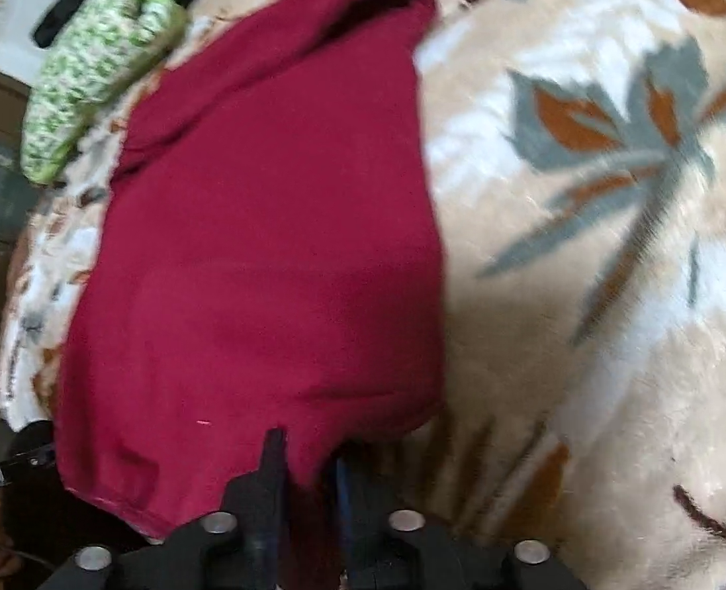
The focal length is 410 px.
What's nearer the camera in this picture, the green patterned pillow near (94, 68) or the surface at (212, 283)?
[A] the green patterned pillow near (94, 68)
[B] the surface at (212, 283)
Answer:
B
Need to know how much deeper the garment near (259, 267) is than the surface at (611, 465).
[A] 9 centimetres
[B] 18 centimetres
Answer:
A
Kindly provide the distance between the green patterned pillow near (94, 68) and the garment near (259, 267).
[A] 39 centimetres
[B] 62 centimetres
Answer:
B
